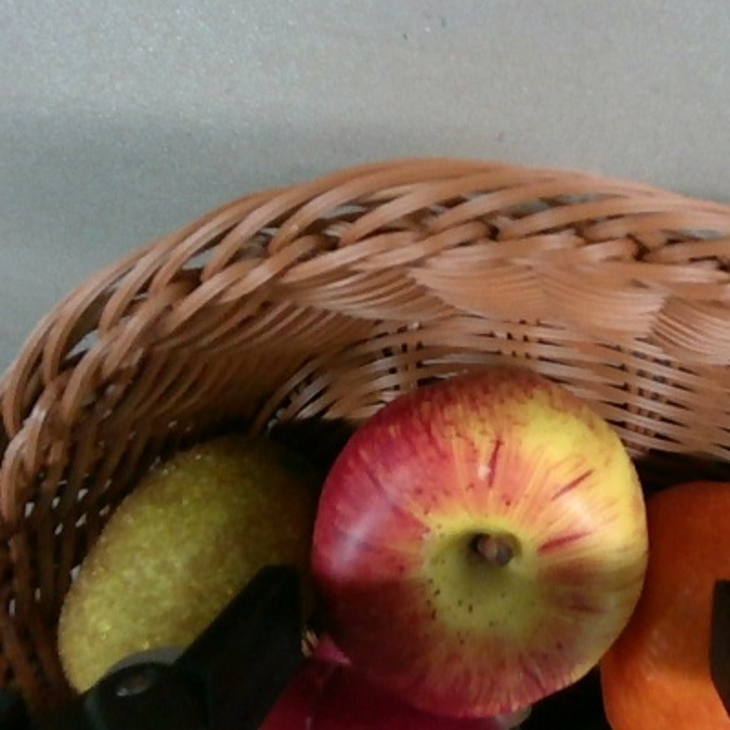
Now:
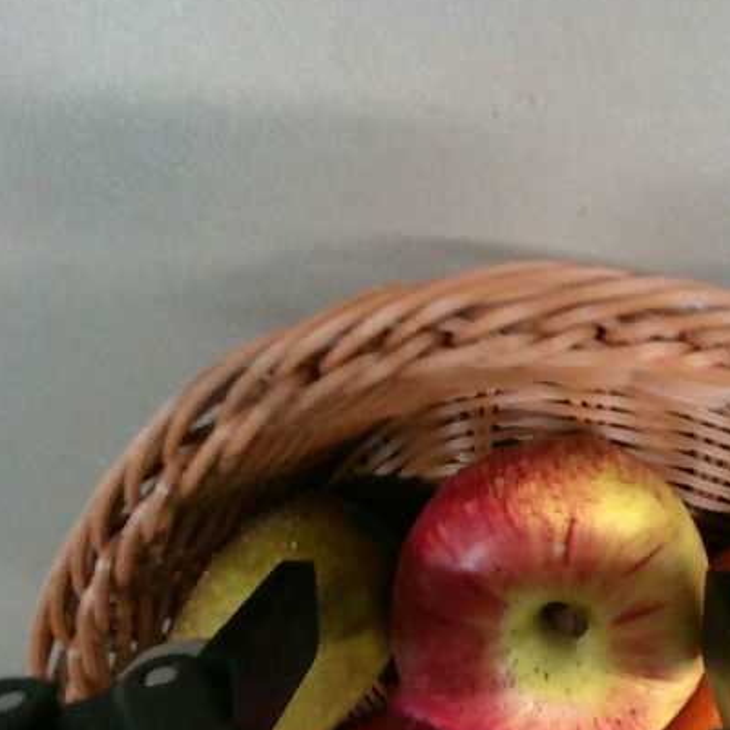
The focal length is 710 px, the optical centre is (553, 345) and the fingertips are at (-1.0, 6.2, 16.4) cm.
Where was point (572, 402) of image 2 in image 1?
[497, 335]
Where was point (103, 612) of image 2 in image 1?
out of view
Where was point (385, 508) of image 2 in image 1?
[313, 449]
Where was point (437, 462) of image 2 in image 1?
[363, 403]
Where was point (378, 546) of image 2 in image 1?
[305, 485]
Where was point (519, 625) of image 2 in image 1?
[441, 552]
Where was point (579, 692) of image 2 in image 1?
[503, 624]
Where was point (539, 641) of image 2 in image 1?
[463, 571]
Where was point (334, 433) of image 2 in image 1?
[243, 365]
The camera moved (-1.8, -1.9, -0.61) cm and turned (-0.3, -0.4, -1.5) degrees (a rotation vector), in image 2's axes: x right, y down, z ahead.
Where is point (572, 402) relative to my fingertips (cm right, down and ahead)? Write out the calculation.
Match in image 1: (497, 335)
Lens distortion: small
Corrected for the turn = (497, 335) rotated by (0.3, 0.4, 1.5) degrees = (502, 330)
Parallax in y = 330 - 402 = -72 px
Pixels from centre = 330 - 345 = -15 px
Depth = (focal length * move down - pixels from centre * move ahead) / parallax = (710 * (-1.9) - (-15) * (-0.61)) / (-72) = (-1349 - 9.15) / (-72) = -1358.15 / (-72) = 18.9 cm
Right of the camera = (x - centre x) * depth / focal length = (572 - 553) * 18.9 / 710 = 0.5 cm
Down from the camera = (y - centre y) * depth / focal length = (402 - 345) * 18.9 / 710 = 1.5 cm
From the fingertips = (right, down, depth) - fingertips = (0.5, 1.5, 18.9) - (-1.0, 6.2, 16.4) = (1.5, -4.7, 2.5) cm
Is that point where the fingertips would close? no
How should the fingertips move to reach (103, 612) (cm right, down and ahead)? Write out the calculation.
Match in image 1: out of view, so can't triangulate
Estimated depth ≈ 15.0 cm
Right of the camera = (x - centre x) * depth / focal length = (103 - 553) * 15.0 / 710 = -9.5 cm
Down from the camera = (y - centre y) * depth / focal length = (612 - 345) * 15.0 / 710 = 5.6 cm
From the fingertips = (right, down, depth) - fingertips = (-9.5, 5.6, 15.0) - (-1.0, 6.2, 16.4) = (-8.5, -0.6, -1.4) cm
Is that point where the fingertips would close? no
